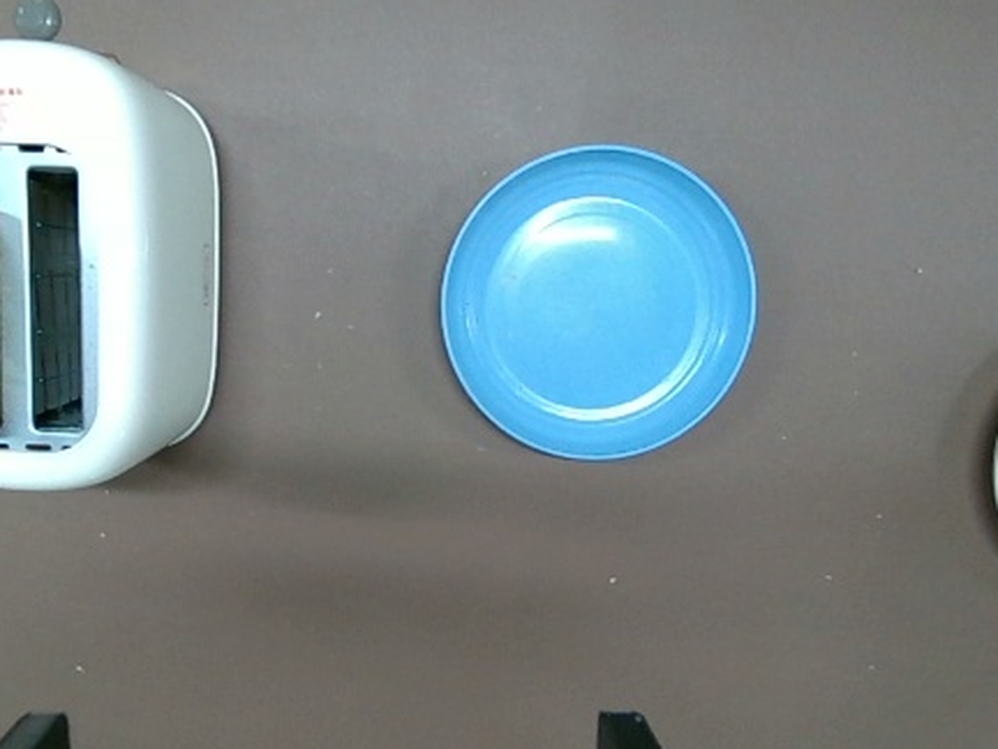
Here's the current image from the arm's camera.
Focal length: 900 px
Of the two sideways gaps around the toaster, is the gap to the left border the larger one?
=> no
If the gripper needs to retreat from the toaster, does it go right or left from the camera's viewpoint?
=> right
